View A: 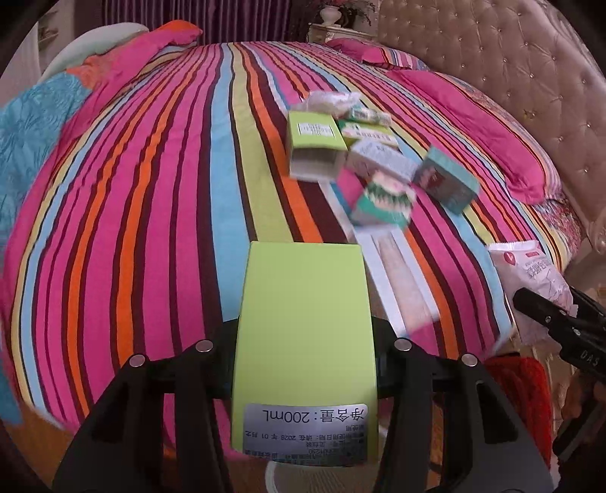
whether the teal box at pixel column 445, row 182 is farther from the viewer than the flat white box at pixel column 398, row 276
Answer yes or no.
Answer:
Yes
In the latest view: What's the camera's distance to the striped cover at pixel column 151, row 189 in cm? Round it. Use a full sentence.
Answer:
The striped cover at pixel column 151, row 189 appears at a camera distance of 22 cm.
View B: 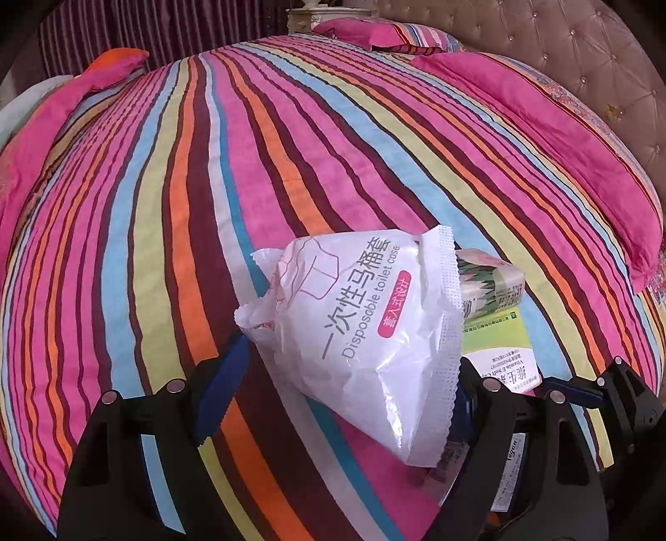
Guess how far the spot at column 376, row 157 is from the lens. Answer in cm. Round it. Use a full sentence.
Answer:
Seen from the camera, the spot at column 376, row 157 lies at a depth of 23 cm.
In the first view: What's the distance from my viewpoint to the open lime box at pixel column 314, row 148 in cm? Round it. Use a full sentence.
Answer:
The picture puts the open lime box at pixel column 314, row 148 at a depth of 22 cm.
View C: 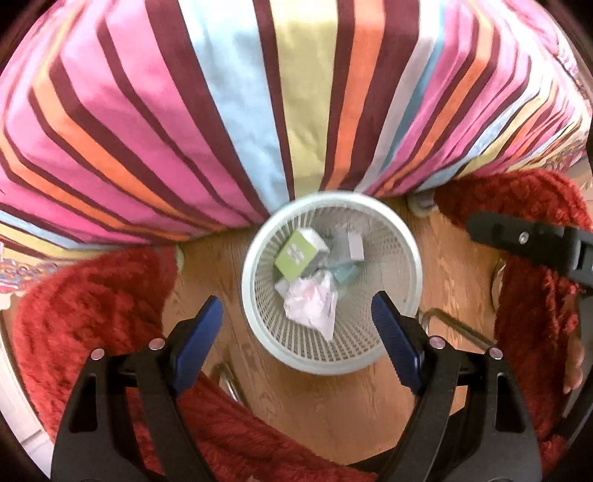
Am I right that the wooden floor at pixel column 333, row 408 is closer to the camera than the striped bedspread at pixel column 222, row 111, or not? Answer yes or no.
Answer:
No
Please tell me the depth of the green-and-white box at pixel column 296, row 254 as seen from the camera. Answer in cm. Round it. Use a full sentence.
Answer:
The green-and-white box at pixel column 296, row 254 appears at a camera distance of 38 cm.
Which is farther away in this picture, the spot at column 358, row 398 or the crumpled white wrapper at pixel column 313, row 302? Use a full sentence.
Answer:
Between the spot at column 358, row 398 and the crumpled white wrapper at pixel column 313, row 302, the more distant from the lens is the spot at column 358, row 398.
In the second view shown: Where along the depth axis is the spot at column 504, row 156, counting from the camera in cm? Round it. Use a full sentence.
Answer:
The spot at column 504, row 156 has a depth from the camera of 26 cm.
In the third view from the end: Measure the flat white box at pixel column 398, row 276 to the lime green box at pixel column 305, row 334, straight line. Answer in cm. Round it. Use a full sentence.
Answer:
The segment joining the flat white box at pixel column 398, row 276 and the lime green box at pixel column 305, row 334 has a length of 11 cm.
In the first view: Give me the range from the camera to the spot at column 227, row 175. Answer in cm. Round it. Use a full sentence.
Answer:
Seen from the camera, the spot at column 227, row 175 lies at a depth of 24 cm.
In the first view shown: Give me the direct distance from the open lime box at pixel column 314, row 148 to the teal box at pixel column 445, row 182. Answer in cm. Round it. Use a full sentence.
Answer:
The open lime box at pixel column 314, row 148 and the teal box at pixel column 445, row 182 are 17 cm apart.
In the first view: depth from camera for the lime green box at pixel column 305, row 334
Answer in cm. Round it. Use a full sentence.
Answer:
The range from the camera to the lime green box at pixel column 305, row 334 is 8 cm.
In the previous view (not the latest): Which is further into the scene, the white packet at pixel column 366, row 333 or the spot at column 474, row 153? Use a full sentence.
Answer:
As for the white packet at pixel column 366, row 333 and the spot at column 474, row 153, the farther away is the spot at column 474, row 153.
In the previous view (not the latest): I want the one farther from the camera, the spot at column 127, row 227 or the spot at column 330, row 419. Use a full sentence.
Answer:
Given the spot at column 127, row 227 and the spot at column 330, row 419, the farther one from the lens is the spot at column 127, row 227.
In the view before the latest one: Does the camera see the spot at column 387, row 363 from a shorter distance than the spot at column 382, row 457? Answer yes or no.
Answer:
Yes
